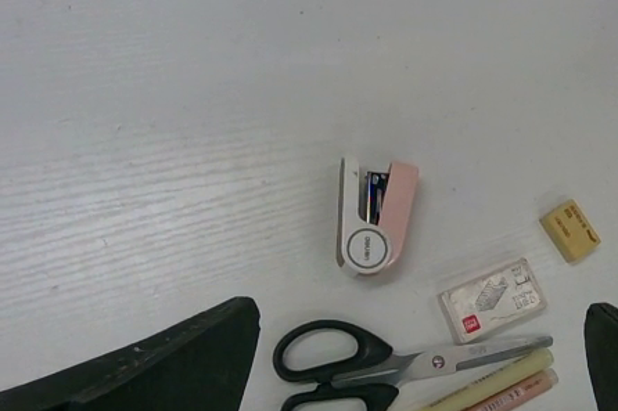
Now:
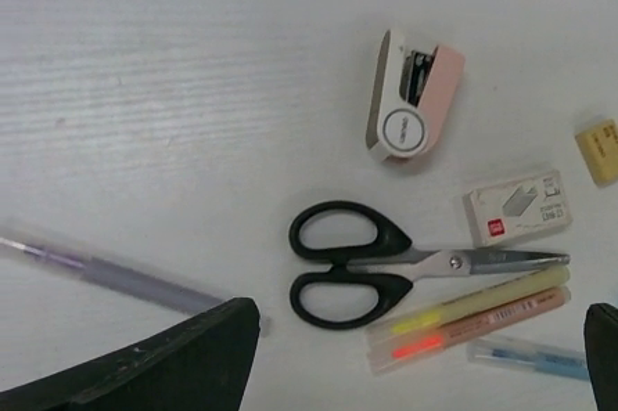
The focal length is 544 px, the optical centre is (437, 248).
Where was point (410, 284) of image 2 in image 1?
[396, 390]
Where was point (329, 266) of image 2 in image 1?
[314, 385]
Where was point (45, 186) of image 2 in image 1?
[43, 350]
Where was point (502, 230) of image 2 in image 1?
[477, 325]
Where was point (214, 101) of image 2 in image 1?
[191, 247]
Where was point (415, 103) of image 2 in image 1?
[375, 220]
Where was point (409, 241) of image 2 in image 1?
[389, 349]
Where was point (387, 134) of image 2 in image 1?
[351, 255]
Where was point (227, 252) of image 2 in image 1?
hidden
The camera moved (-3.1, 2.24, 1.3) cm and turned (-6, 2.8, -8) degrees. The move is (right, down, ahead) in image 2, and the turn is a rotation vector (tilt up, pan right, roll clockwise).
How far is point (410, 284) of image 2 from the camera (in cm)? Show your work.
Match in image 1: (396, 390)
Lens distortion: small
Without the rotation = (396, 390) rotated by (6, -2.8, 8) degrees = (355, 323)
Shift in x = 355 − 410 = -55 px
Pixels from centre = 355 − 437 = -82 px
Depth = (focal length × move right − pixels from centre × move ahead) / shift = (544 × (-3.1) − (-82) × 1.3) / (-55) = (-1686.4 − (-106.6)) / (-55) = -1579.8 / (-55) = 28.7 cm
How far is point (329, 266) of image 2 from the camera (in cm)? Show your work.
Match in image 1: (314, 385)
Lens distortion: small
Without the rotation = (314, 385) rotated by (6, -2.8, 8) degrees = (274, 307)
Shift in x = 274 − 329 = -55 px
Pixels from centre = 274 − 437 = -163 px
Depth = (focal length × move right − pixels from centre × move ahead) / shift = (544 × (-3.1) − (-163) × 1.3) / (-55) = (-1686.4 − (-211.9)) / (-55) = -1474.5 / (-55) = 26.8 cm
